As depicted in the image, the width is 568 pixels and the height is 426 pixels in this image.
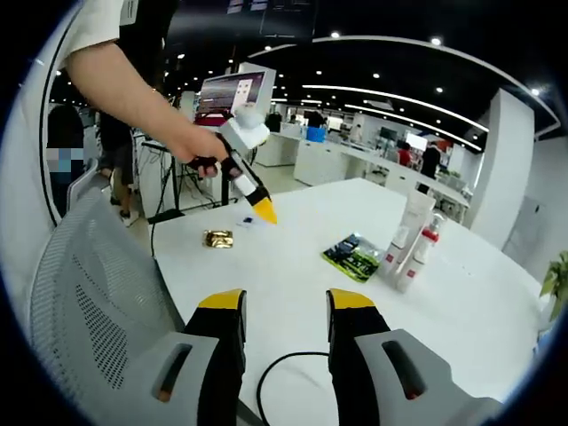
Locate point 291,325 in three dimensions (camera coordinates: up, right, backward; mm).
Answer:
(-164, 8, -230)

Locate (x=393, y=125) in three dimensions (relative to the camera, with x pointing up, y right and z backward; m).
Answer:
(2.631, 3.377, -4.759)

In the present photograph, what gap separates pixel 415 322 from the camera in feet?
0.75

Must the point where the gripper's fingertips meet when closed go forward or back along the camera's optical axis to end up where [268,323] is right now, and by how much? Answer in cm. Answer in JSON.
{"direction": "forward", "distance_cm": 10.0}

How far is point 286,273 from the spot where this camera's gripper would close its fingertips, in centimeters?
20.7

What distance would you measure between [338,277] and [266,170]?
351.0cm

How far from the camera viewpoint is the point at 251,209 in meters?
0.53

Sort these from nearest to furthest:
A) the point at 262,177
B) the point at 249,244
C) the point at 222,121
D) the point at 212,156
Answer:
the point at 212,156, the point at 249,244, the point at 222,121, the point at 262,177

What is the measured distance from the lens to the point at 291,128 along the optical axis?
3413 millimetres

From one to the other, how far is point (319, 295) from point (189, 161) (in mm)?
316

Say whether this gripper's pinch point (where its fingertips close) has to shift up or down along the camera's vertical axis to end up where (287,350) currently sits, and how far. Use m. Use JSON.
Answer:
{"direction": "down", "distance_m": 0.126}

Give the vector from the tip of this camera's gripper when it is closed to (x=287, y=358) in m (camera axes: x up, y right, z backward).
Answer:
(-0.132, -0.009, -0.052)

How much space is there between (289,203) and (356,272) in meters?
0.32

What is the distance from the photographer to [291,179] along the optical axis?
3.38m

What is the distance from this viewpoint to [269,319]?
0.769 ft

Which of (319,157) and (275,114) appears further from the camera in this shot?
(275,114)

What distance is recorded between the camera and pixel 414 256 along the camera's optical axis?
27.5 centimetres

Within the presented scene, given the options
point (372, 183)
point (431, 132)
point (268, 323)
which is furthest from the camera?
point (431, 132)

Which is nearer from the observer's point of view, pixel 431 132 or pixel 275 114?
pixel 275 114

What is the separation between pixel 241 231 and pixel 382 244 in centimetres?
36.8

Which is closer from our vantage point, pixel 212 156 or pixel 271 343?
pixel 271 343

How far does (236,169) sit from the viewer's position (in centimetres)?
27.8

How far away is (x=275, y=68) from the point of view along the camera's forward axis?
13.929 feet

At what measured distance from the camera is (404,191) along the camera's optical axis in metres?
2.01

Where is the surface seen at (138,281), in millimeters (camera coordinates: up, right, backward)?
(-122, -247, -226)

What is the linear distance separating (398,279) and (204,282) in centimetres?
35.6

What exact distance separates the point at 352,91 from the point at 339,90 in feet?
1.37
